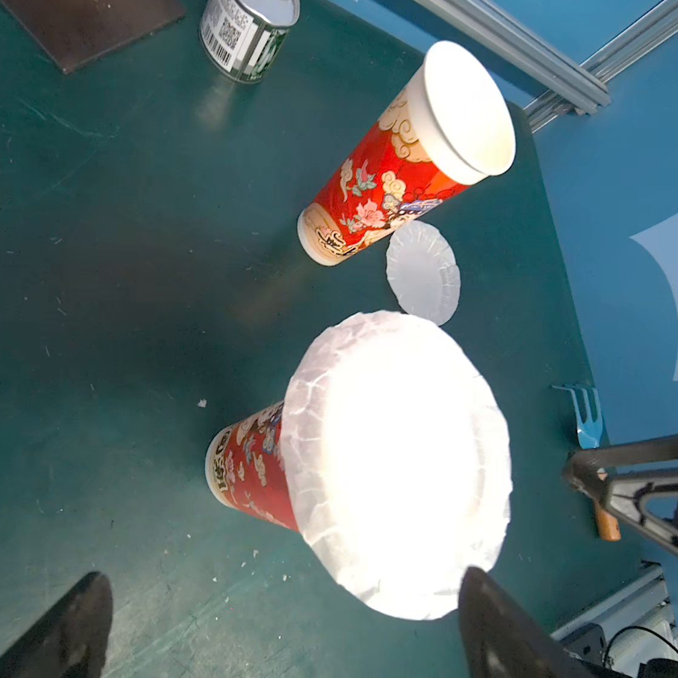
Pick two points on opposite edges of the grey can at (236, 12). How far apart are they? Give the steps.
Actual size ≈ 7.3 cm
Edge pixels: (207, 3), (289, 30)
Apparent size = √((289 − 207)² + (30 − 3)²) = 86 px
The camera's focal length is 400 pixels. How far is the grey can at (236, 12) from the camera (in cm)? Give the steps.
Depth = focal length × actual size ÷ apparent size = 400 × 7.3 ÷ 86 = 34.0 cm
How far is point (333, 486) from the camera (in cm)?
14.3
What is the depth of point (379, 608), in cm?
14.0
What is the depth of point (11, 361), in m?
0.252
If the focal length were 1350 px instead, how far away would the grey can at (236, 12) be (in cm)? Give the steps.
Depth = focal length × actual size ÷ apparent size = 1350 × 7.3 ÷ 86 = 114.6 cm
